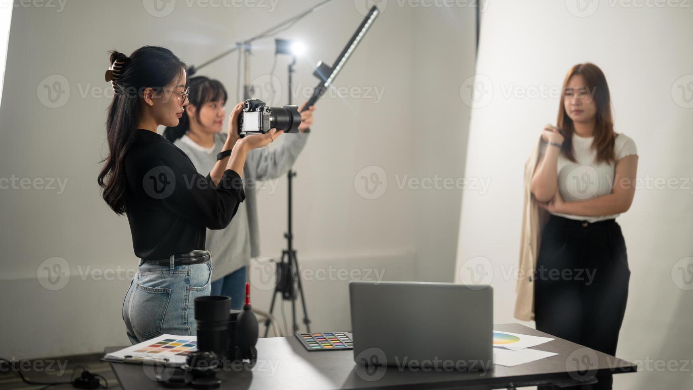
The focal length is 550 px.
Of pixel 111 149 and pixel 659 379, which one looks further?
pixel 659 379

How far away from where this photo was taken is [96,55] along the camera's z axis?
363 cm

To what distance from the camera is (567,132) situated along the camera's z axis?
8.70ft

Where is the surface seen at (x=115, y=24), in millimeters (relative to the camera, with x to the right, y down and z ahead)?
(-1548, -1142, 3682)

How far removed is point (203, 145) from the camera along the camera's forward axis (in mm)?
2887

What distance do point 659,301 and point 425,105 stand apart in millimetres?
2582

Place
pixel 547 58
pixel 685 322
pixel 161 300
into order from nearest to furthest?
pixel 161 300 < pixel 685 322 < pixel 547 58

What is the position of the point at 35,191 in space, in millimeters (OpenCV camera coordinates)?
(-1993, -24, 3514)

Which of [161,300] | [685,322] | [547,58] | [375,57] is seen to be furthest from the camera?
[375,57]

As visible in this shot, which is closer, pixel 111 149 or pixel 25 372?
pixel 111 149

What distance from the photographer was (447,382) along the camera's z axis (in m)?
1.22

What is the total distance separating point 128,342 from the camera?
12.5 ft

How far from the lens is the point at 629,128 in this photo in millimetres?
2420

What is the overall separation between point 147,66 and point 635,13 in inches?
82.6

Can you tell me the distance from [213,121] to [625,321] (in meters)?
2.18

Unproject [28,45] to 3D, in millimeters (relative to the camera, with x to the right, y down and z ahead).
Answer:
(-2002, -940, 3451)

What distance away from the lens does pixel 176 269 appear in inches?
60.0

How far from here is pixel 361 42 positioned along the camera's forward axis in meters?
4.48

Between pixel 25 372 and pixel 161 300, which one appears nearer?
pixel 161 300

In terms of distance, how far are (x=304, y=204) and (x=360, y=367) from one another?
3019 millimetres

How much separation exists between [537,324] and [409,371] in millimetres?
1696

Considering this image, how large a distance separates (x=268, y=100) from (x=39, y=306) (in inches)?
82.1

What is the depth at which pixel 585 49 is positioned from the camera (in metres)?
2.71
